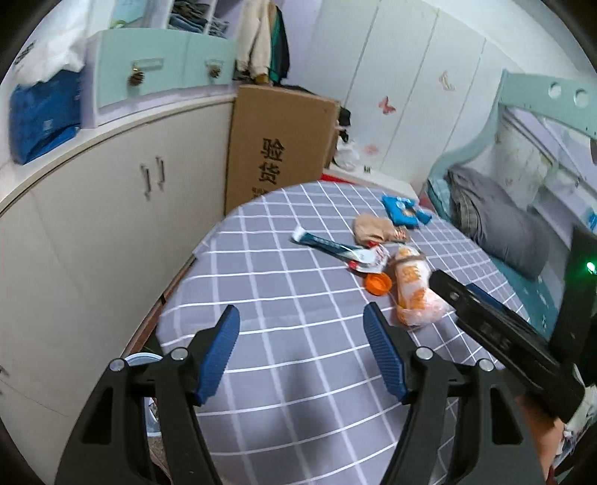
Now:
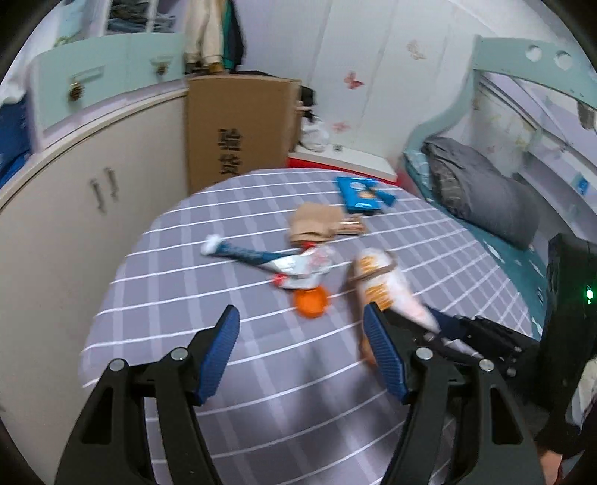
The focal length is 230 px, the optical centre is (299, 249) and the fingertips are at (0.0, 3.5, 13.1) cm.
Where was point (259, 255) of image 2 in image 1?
[338, 246]
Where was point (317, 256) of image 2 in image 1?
[378, 253]
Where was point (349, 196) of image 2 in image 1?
[394, 212]
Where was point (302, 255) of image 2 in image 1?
[369, 250]
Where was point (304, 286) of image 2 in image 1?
[372, 272]
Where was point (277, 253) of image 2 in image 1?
[351, 246]
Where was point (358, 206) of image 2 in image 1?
[402, 220]
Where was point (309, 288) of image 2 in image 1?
[375, 274]
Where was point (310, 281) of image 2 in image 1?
[375, 269]
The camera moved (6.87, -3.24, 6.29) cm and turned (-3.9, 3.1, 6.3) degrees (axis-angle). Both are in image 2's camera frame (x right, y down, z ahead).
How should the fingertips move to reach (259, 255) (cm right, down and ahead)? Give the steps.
Same point in image 1: (338, 246)
Lens distortion: small
Without the rotation = (338, 246) rotated by (3.9, -3.1, -6.3) degrees = (324, 227)
Shift in x = 324 - 259 = 65 px
Pixels from centre = 324 - 299 = 25 px
Depth = (focal length * move right - pixels from centre * move ahead) / shift = (230 * 6.87 - 25 * 6.29) / 65 = (1580.1 - 157.25) / 65 = 1422.85 / 65 = 21.9 cm
Right of the camera = (x - centre x) * depth / focal length = (259 - 299) * 21.9 / 230 = -3.8 cm
Down from the camera = (y - centre y) * depth / focal length = (255 - 249) * 21.9 / 230 = 0.6 cm
From the fingertips = (right, down, depth) - fingertips = (-3.8, 0.6, 21.9) - (0.0, 3.5, 13.1) = (-3.8, -2.9, 8.8) cm
Would the fingertips close on that exact spot? no
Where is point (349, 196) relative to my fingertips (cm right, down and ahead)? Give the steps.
Same point in image 1: (394, 212)
Lens distortion: too large to triangulate
Depth ≈ 33.1 cm
Right of the camera ≈ 7.4 cm
Down from the camera ≈ -7.8 cm
From the fingertips = (right, down, depth) - fingertips = (7.4, -7.8, 33.1) - (0.0, 3.5, 13.1) = (7.4, -11.3, 20.0) cm
Would the fingertips close on that exact spot? no
